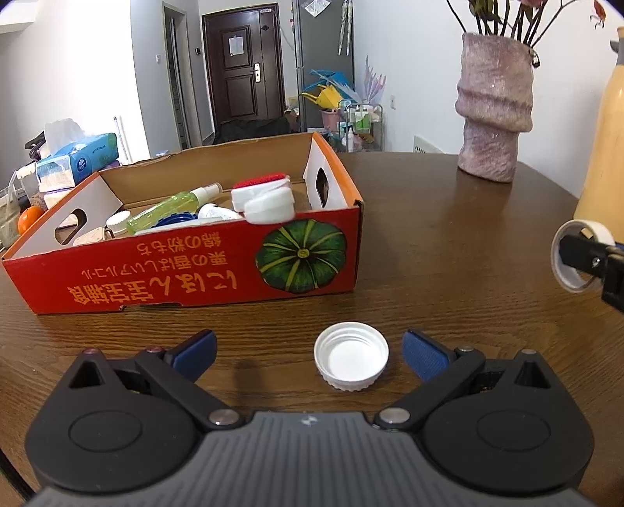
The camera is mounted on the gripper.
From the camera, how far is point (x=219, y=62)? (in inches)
141.6 in.
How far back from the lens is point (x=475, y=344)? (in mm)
Looks like 168 mm.
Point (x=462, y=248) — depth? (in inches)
Depth: 10.1 in.
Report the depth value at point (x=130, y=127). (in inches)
Estimated at 84.2 in.
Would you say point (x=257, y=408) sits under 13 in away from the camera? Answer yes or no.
Yes
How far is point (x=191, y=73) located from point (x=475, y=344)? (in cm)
Roughly 431.4 cm in a straight line.
